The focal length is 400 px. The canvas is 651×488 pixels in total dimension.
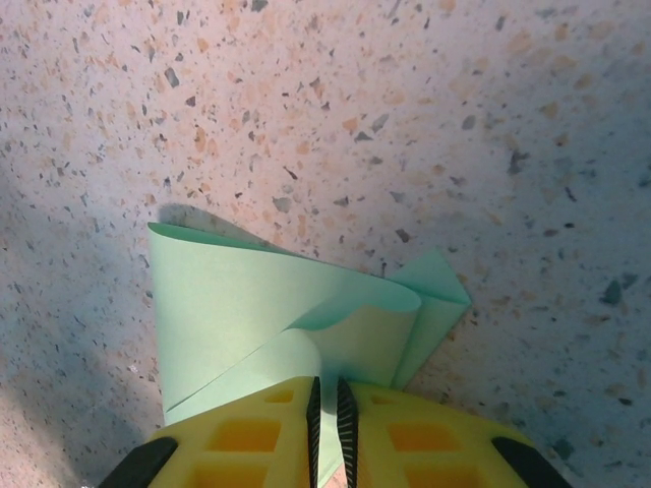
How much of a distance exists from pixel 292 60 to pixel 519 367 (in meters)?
0.072

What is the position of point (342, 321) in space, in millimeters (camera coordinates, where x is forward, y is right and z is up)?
(88, 3, -16)

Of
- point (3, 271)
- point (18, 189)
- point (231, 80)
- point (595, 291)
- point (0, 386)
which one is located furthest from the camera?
point (0, 386)

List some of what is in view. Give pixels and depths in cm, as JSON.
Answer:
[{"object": "paper", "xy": [245, 295], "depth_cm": 9.7}]

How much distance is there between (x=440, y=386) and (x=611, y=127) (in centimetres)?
5.5

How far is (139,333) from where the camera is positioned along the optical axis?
4.98 inches

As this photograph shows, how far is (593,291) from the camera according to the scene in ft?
0.207

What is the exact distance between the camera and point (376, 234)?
7.8 centimetres

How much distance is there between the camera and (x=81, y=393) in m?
0.158

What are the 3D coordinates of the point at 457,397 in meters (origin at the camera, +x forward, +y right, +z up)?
(0.080, 0.026, -0.030)

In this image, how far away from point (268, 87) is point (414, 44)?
0.100 feet

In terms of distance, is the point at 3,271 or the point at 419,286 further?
the point at 3,271

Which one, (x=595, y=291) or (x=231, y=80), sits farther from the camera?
(x=231, y=80)

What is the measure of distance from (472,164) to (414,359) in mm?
40

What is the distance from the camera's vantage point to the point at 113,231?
118 millimetres

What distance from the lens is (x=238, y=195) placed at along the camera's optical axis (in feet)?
0.302

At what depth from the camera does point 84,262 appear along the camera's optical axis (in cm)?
13.0

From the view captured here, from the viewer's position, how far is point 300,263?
89 mm
